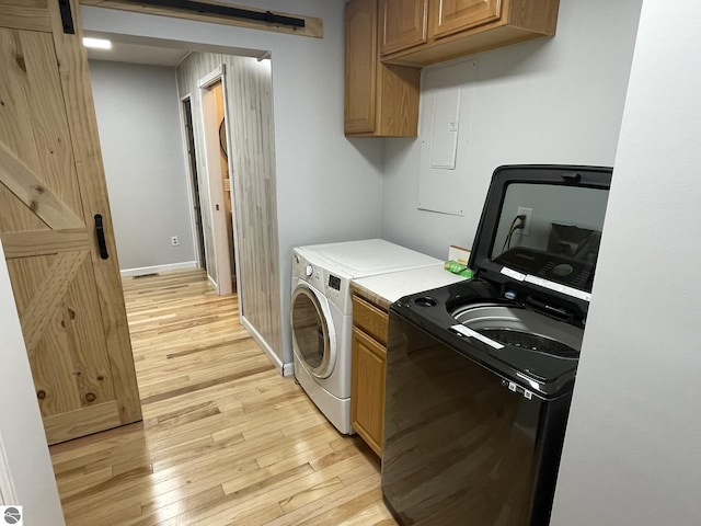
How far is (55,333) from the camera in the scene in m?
1.94

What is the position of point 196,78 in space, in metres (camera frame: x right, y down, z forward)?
(-1.48, -1.77, 3.82)

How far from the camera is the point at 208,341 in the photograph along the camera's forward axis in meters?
3.18

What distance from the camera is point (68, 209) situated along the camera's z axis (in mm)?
1840

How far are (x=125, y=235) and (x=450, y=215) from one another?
4055 mm

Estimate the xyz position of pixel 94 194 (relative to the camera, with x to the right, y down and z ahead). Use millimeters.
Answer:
(-1205, -323, 1874)

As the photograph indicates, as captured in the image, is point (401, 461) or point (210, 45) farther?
point (210, 45)

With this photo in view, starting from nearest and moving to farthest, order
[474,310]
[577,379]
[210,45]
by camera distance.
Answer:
[577,379]
[474,310]
[210,45]

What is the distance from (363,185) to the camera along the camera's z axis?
2613 mm

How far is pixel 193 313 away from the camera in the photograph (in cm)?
371

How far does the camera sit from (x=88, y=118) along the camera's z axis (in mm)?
1795

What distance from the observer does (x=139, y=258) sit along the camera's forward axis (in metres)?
4.79

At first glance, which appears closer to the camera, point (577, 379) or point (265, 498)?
point (577, 379)

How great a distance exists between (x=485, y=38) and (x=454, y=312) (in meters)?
1.12

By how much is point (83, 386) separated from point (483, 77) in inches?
98.9

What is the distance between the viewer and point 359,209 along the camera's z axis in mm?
2643

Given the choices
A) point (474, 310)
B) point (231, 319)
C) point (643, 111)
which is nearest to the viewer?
point (643, 111)

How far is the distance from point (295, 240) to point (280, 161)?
0.48 meters

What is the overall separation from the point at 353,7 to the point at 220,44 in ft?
2.47

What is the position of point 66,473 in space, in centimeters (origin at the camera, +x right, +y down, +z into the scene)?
(-133, 98, 186)

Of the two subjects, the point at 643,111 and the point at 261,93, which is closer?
the point at 643,111

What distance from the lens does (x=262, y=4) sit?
209cm

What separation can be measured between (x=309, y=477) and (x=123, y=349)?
118 cm
